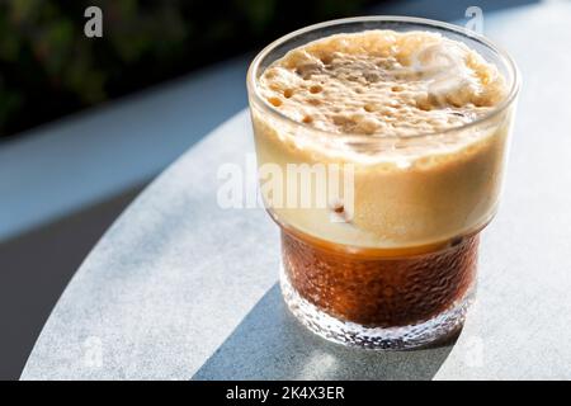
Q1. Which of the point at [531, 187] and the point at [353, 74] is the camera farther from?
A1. The point at [531, 187].

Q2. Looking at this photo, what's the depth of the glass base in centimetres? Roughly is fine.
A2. 44 cm.

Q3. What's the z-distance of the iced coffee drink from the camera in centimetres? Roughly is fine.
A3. 40 cm.

